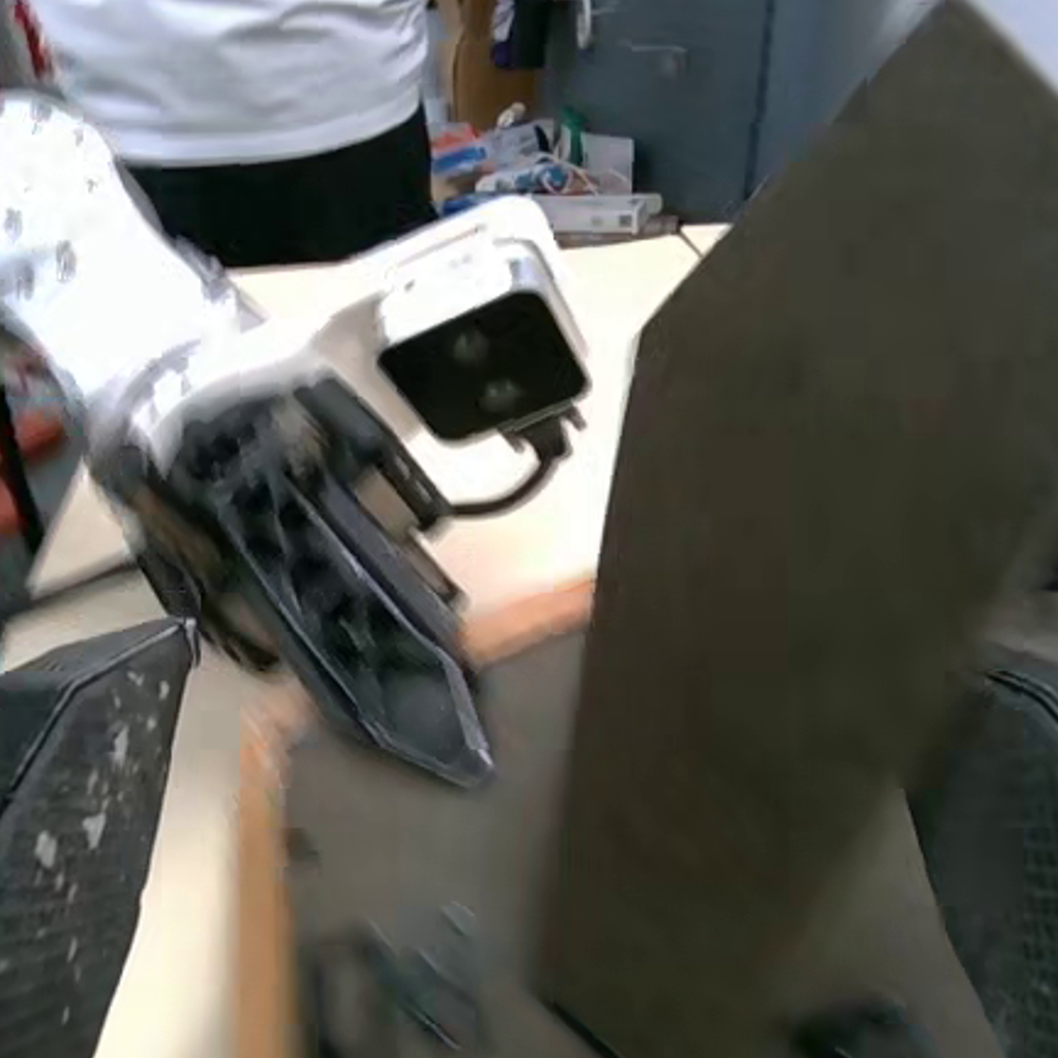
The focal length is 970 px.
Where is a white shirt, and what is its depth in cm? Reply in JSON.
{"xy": [199, 64], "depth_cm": 79.6}
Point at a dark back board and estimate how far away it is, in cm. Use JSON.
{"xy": [875, 388], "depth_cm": 8.4}
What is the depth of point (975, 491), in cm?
8.1
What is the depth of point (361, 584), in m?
0.176
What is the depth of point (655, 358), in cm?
9.7
